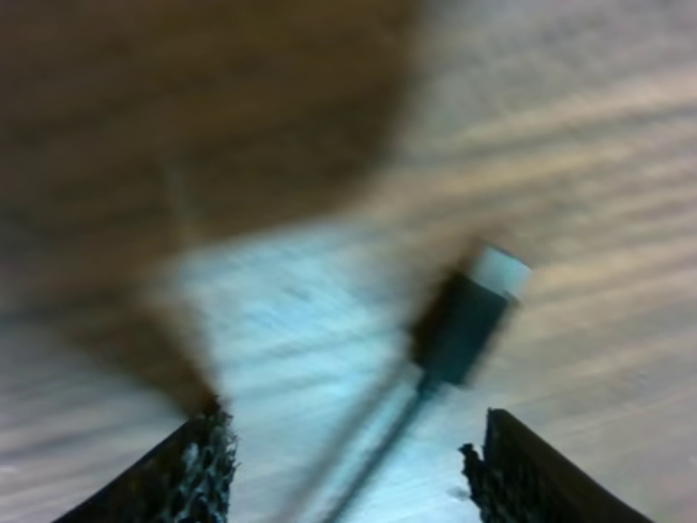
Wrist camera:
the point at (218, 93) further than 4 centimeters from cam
Yes.

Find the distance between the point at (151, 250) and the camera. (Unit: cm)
About 7.4 centimeters.

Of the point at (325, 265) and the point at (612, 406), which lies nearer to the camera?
The point at (325, 265).

